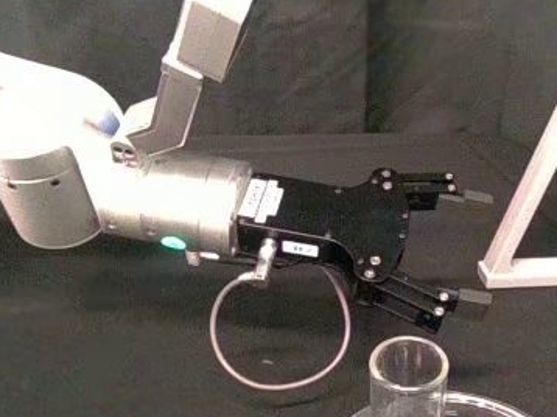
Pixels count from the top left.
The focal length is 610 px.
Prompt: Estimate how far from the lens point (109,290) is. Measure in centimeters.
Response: ~49.1 centimeters

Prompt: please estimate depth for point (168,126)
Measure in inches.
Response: ~12.5 inches

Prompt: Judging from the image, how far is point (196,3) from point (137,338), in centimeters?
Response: ~26.1 centimeters

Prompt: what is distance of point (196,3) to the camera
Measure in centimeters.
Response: ~25.5 centimeters

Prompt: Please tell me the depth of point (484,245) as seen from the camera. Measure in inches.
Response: ~21.5 inches

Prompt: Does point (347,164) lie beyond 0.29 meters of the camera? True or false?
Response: true

